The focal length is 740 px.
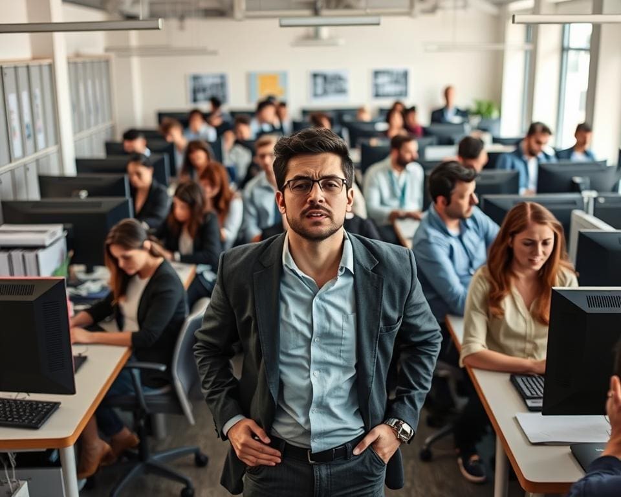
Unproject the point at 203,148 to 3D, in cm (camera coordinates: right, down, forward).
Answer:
(-94, -88, 647)

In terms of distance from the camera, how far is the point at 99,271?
4.81 m

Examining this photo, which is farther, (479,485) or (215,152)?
(215,152)

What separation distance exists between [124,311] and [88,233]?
80cm

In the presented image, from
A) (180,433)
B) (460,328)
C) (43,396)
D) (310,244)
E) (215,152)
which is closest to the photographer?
(310,244)

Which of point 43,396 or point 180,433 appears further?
point 180,433

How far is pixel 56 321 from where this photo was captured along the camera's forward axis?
102 inches

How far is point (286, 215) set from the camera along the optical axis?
2.00 m

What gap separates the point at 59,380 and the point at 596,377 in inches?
71.7

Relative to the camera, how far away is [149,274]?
11.6 feet

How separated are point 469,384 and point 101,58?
891 centimetres

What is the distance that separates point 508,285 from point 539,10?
22.5 feet

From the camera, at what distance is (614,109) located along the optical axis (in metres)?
7.99

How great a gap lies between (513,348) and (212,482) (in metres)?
1.67

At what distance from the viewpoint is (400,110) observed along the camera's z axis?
10.1m

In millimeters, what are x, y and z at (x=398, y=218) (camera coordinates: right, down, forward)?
(680, -233, 5719)

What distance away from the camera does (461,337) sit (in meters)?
3.39

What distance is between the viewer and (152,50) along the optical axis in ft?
36.9

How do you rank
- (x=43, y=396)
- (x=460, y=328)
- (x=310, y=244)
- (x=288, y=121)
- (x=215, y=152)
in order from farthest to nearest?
(x=288, y=121), (x=215, y=152), (x=460, y=328), (x=43, y=396), (x=310, y=244)

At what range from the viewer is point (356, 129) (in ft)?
31.8

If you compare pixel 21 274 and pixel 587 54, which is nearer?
pixel 21 274

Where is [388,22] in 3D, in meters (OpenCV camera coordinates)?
(1.38, -3.98, 13.02)

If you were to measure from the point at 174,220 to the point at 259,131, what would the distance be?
492 cm
